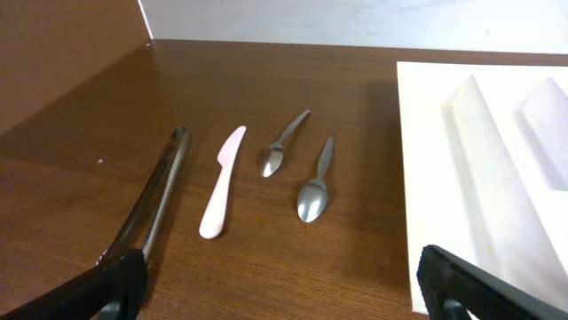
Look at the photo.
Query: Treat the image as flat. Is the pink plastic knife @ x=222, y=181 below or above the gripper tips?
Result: In the image, the pink plastic knife @ x=222, y=181 is above the gripper tips.
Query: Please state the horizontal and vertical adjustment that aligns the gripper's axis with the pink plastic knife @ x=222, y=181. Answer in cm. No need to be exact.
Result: It's 7 cm to the left and 9 cm down.
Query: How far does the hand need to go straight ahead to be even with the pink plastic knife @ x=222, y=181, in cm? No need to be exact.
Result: It's 20 cm.
